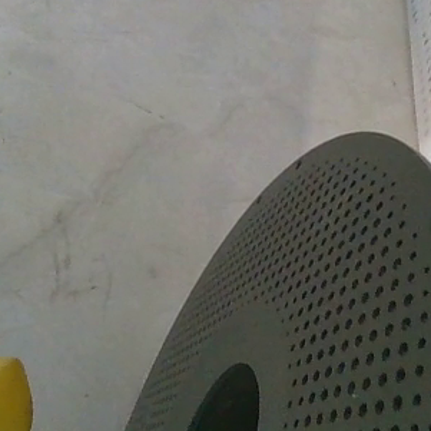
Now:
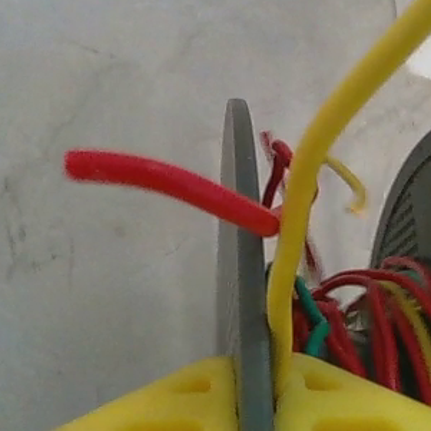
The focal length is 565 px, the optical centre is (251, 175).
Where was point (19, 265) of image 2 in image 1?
[61, 291]
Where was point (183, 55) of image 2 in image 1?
[224, 124]
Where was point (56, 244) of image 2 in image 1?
[96, 276]
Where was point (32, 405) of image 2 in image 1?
[57, 422]
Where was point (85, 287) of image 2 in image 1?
[117, 319]
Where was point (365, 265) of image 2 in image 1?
hidden
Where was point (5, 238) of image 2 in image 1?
[51, 264]
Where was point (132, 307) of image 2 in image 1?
[157, 343]
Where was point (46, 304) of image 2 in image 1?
[81, 329]
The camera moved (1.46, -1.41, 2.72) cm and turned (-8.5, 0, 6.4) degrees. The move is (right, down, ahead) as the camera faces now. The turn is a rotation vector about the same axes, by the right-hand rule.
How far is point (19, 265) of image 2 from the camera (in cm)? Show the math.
Match in image 1: (61, 291)
Lens distortion: small
Corrected for the turn = (61, 291) rotated by (8.5, 0, -6.4) degrees = (74, 226)
Disparity in x = 74 - 19 = 55 px
Pixels from centre = 74 - 251 = -177 px
Depth = (focal length × move right - pixels from centre × move ahead) / disparity = (565 × 1.46 - (-177) × 2.72) / 55 = (824.9 - (-481.44)) / 55 = 1306.34 / 55 = 23.8 cm
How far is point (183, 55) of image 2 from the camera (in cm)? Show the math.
Match in image 1: (224, 124)
Lens distortion: small
Corrected for the turn = (224, 124) rotated by (8.5, 0, -6.4) degrees = (213, 41)
Disparity in x = 213 - 183 = 30 px
Pixels from centre = 213 - 251 = -38 px
Depth = (focal length × move right - pixels from centre × move ahead) / disparity = (565 × 1.46 - (-38) × 2.72) / 30 = (824.9 - (-103.36)) / 30 = 928.26 / 30 = 30.9 cm
